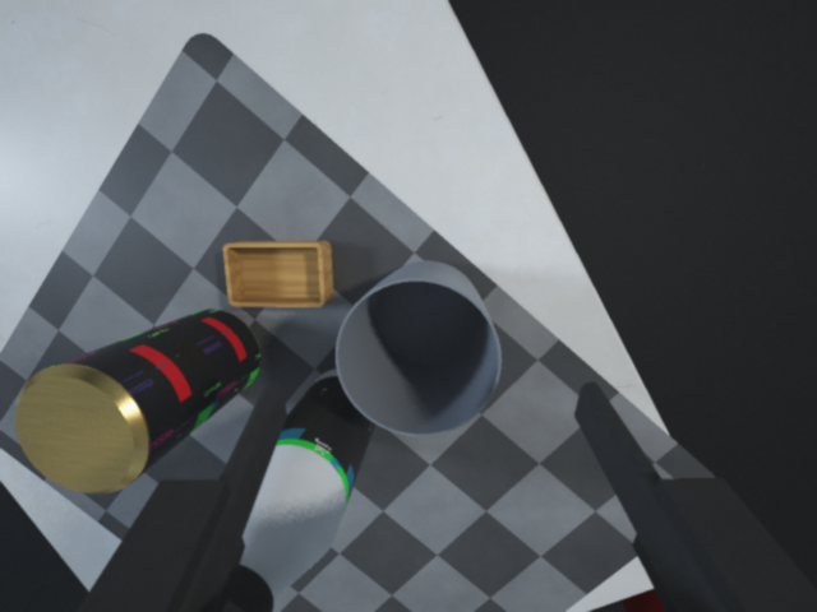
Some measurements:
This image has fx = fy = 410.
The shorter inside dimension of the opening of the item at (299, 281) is 4 cm.
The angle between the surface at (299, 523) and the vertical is 22°.
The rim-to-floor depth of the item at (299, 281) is 2 cm.
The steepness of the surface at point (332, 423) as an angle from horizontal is 90°.
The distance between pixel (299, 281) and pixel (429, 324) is 10 cm.
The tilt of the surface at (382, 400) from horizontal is 90°.
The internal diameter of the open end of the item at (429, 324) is 8 cm.
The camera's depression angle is 77°.
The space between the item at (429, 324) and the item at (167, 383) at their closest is 9 cm.
